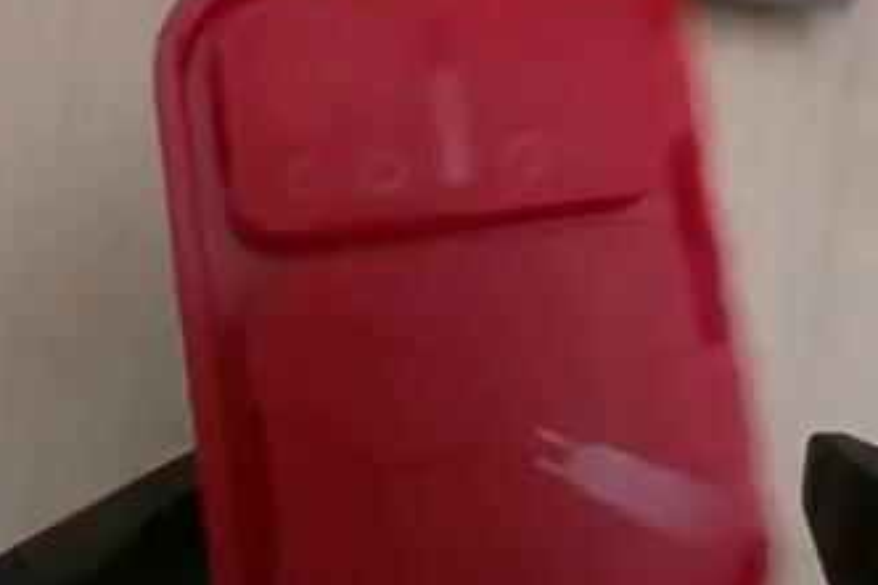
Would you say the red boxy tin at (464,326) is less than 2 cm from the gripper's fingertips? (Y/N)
N
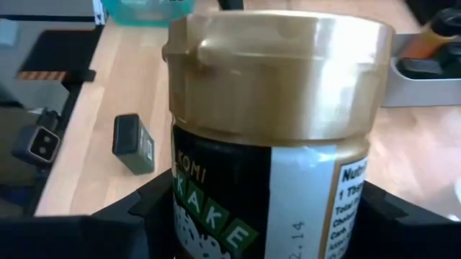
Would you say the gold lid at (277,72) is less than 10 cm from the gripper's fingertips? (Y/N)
Y
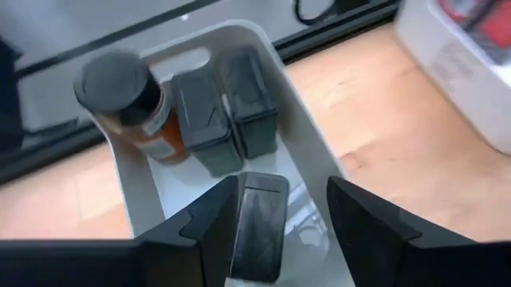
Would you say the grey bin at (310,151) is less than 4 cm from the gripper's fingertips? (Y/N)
N
